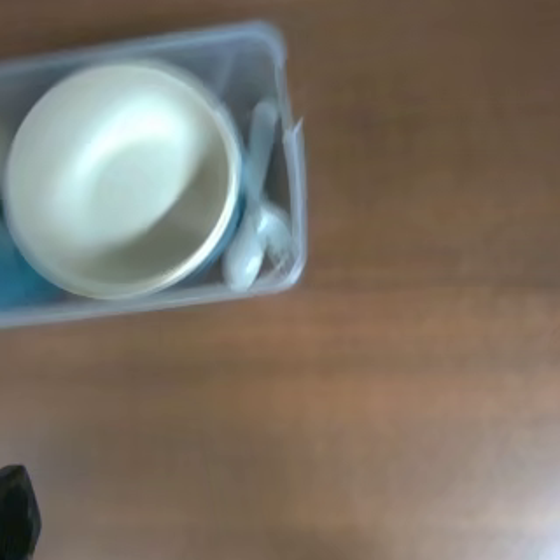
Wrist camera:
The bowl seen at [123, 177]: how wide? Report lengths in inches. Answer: 6.7 in
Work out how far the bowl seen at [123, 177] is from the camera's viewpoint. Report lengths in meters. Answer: 0.466 m
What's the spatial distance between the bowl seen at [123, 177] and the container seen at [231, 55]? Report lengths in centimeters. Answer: 13.2 cm
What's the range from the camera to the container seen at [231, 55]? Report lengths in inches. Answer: 16.9 in
